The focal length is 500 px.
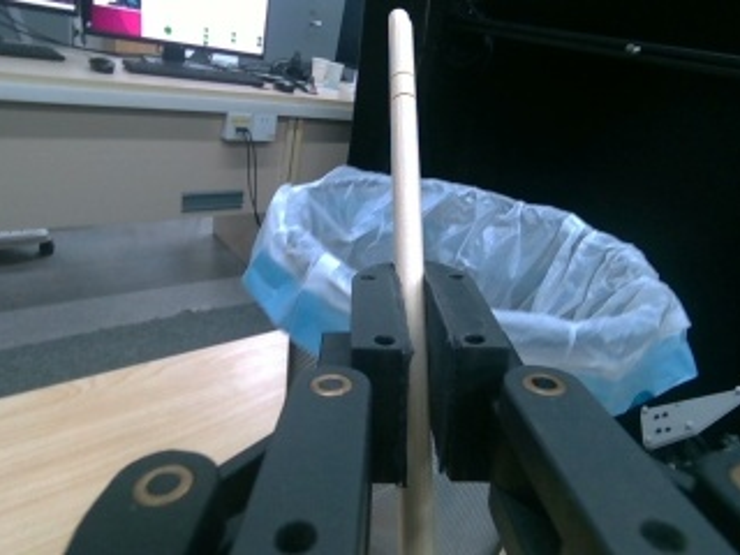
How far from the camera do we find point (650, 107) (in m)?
1.108

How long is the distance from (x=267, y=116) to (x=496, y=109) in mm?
713

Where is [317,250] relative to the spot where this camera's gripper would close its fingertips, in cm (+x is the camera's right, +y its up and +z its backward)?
(-3.4, 2.1, -14.6)

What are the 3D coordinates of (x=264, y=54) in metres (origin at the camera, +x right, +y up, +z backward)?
(-0.399, 0.843, -1.880)

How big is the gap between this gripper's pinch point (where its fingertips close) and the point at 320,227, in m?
0.243

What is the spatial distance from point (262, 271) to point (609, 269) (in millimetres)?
231

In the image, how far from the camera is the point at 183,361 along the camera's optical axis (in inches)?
22.62

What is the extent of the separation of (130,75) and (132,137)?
0.204 m

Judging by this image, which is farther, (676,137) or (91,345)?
(91,345)

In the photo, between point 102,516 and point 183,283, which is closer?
point 102,516

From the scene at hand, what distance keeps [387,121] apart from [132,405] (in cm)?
122.8

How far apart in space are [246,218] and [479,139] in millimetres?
1003

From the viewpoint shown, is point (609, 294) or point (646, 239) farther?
point (646, 239)

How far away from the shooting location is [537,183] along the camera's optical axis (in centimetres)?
135.9

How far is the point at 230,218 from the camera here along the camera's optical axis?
2.167 meters

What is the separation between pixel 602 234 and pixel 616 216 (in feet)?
3.113

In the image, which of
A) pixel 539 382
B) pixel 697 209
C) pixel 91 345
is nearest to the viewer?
pixel 539 382

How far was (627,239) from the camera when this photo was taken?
47.06 inches

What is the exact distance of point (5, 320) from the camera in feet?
4.867

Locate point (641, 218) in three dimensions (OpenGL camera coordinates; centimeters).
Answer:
(62.3, 13.5, -116.4)

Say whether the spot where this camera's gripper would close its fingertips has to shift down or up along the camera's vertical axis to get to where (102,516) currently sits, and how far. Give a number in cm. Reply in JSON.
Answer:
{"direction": "down", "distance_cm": 1.7}

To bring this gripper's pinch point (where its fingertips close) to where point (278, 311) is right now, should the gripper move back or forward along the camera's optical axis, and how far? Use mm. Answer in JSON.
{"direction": "forward", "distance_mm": 152}

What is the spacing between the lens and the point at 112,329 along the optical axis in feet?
5.081

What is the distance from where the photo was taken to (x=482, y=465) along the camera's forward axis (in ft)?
0.274

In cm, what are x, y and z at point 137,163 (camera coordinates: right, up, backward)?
(-68.0, 33.4, -144.4)

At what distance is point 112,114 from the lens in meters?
1.343

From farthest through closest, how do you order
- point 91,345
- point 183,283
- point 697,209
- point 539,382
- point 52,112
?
1. point 183,283
2. point 91,345
3. point 52,112
4. point 697,209
5. point 539,382
